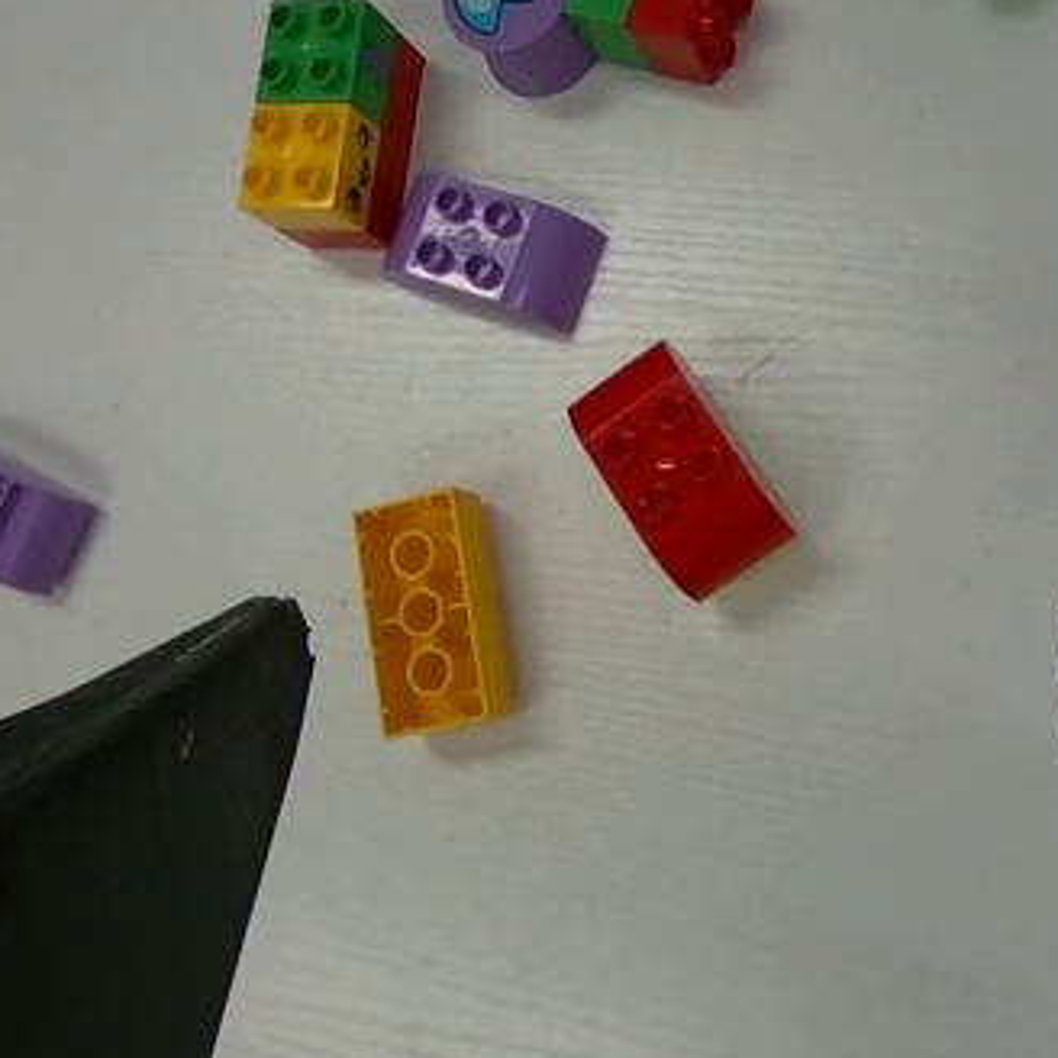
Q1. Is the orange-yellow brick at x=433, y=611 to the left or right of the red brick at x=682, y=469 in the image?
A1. left

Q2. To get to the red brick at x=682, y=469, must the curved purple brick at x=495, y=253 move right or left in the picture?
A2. right

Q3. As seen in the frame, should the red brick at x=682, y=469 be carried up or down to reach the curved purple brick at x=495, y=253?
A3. up

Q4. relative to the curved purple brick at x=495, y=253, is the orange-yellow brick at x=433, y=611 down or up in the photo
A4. down

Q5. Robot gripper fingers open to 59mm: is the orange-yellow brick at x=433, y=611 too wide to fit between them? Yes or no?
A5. no

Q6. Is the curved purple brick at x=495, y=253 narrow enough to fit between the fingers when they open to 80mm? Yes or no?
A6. yes

